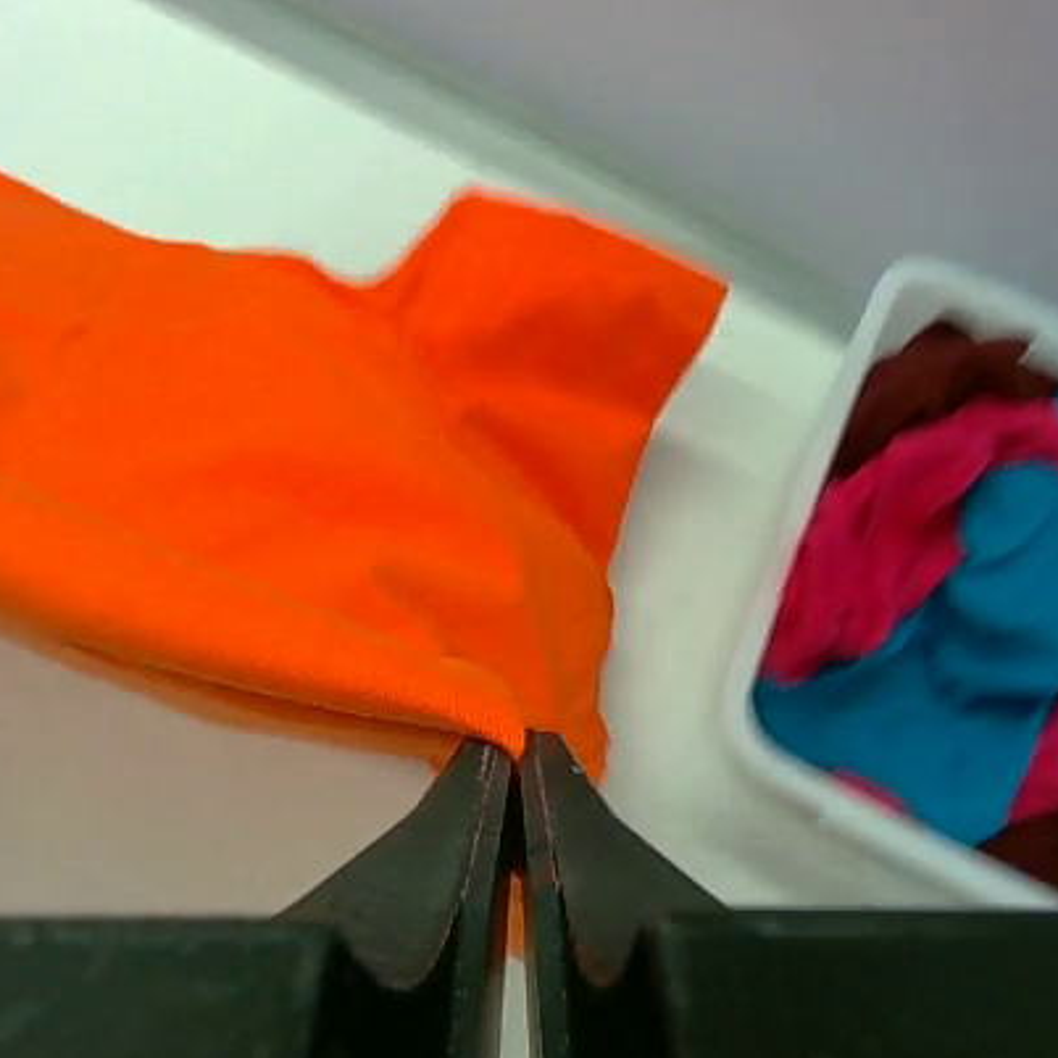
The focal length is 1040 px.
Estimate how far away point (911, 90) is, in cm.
59.0
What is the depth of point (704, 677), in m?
0.59
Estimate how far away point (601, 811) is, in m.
0.11
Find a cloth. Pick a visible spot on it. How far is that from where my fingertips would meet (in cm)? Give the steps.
Where the fingertips would meet: pixel (514, 749), depth ≈ 14.9 cm
Cloth: pixel (877, 548), depth ≈ 53.2 cm
Ahead = object depth − fingertip depth = 53.2 − 14.9 = 38.3 cm
Right of the fingertips ≈ 18.7 cm
Down from the fingertips ≈ -4.9 cm
Distance = √(ahead² + right² + down²) = √(38.3² + 18.7² + (-4.9)²) = 42.9 cm
